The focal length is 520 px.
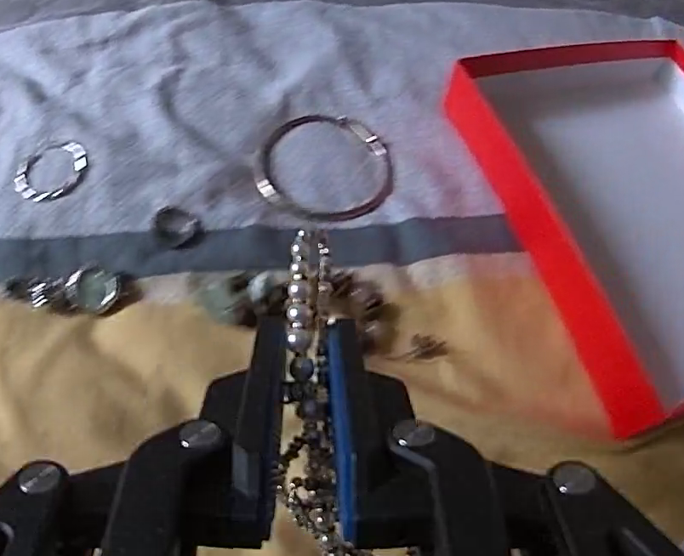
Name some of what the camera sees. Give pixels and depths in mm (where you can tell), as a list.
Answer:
- watch (85,287): 216 mm
- bead chain (316,270)
- silver bangle (323,167)

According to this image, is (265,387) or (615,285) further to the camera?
(615,285)

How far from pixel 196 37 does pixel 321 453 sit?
0.283 metres

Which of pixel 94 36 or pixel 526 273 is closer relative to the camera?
pixel 526 273

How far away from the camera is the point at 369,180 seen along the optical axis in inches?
10.45

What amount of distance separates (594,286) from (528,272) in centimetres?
4.9

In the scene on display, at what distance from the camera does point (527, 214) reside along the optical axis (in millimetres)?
232

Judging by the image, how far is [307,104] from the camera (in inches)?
11.24

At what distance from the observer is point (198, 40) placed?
0.299 meters

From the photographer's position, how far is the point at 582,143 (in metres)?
0.289

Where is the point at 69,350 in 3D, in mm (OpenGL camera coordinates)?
(-114, -34, -198)

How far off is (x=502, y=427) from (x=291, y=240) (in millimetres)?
128

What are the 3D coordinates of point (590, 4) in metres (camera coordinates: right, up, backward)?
(0.221, 0.225, -0.368)

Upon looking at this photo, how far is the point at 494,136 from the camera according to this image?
238 mm

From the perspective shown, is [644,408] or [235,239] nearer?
[644,408]

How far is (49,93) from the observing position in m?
0.268

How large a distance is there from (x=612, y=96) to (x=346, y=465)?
0.332 m

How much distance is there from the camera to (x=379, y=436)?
81mm
